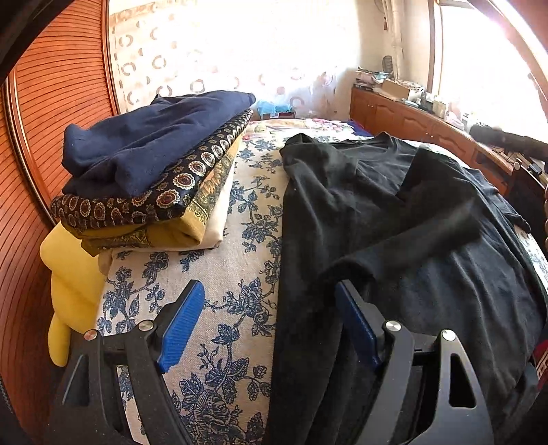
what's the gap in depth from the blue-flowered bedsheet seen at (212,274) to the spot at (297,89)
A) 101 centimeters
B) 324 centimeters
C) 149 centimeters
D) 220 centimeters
C
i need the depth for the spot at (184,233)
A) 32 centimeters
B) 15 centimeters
B
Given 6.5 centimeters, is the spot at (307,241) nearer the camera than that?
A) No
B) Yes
A
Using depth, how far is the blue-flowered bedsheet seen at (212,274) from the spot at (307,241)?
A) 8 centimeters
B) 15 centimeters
A
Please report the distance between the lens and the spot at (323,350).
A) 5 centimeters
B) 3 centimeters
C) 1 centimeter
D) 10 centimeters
D
